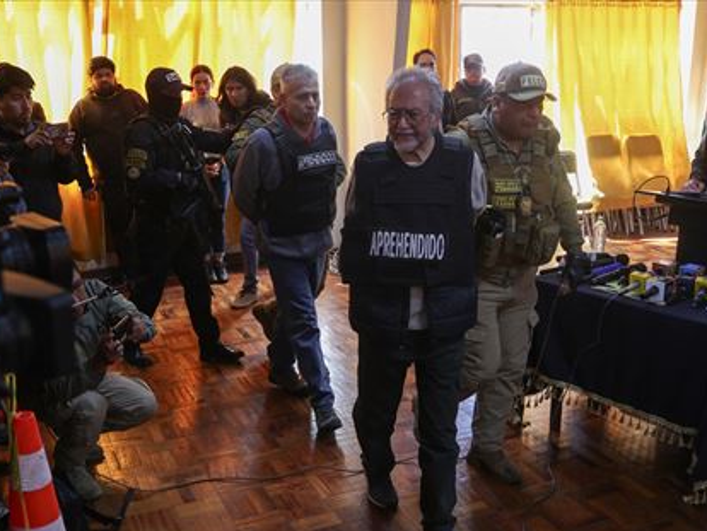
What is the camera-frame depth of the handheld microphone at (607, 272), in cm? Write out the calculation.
Edge pixels: (590, 279), (628, 267)
Physical span parallel to the image plane ~ 14.9 cm
Span in pixels = sqrt((628 - 590)**2 + (279 - 267)**2) = 40 px
Focal length ~ 770 px
Distance = focal length * physical span / span in pixels = 770 * 14.9 / 40 = 286.8 cm
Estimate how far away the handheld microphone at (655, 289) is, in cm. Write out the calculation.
Edge pixels: (656, 276), (656, 304)
Physical span parallel to the image plane ~ 9.8 cm
Span in pixels = 304 - 276 = 28 px
Distance = focal length * physical span / span in pixels = 770 * 9.8 / 28 = 269.5 cm
